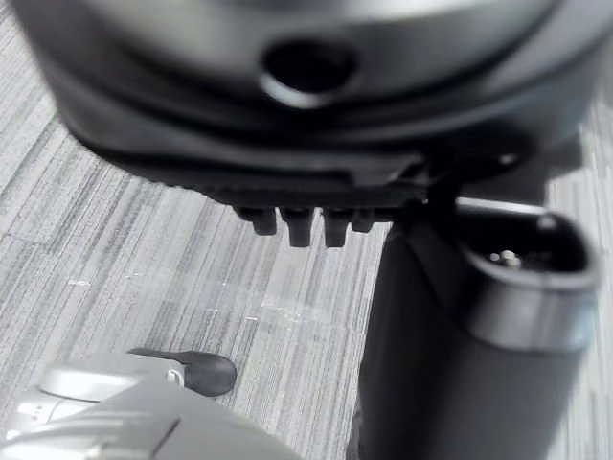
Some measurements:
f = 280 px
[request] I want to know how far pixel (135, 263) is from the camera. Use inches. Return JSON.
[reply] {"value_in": 21.6}
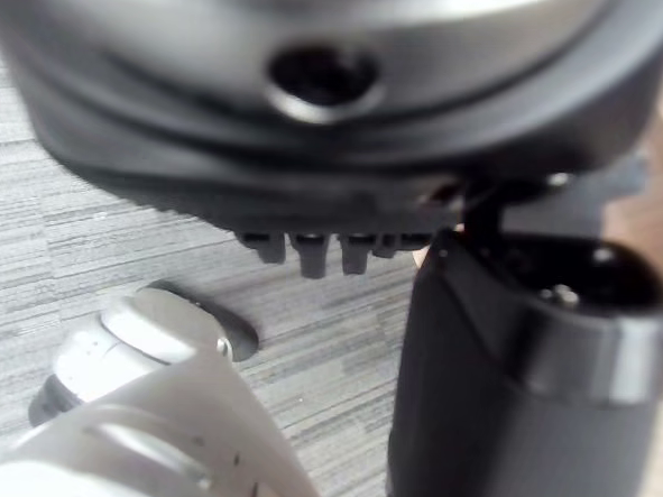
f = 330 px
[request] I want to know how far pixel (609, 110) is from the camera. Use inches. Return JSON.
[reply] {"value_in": 1.7}
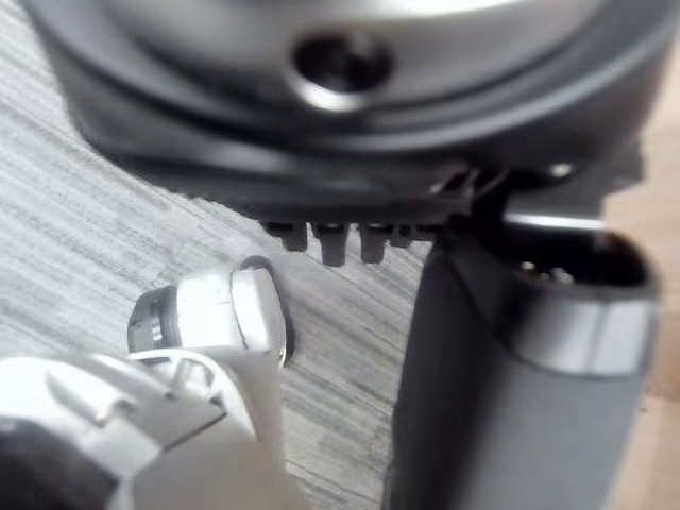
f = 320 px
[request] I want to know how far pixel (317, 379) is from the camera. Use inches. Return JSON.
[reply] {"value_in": 23.1}
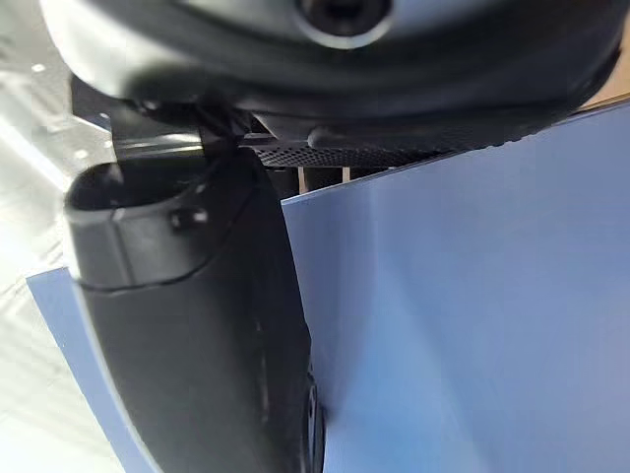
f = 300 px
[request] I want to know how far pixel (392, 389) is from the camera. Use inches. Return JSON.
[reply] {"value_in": 4.0}
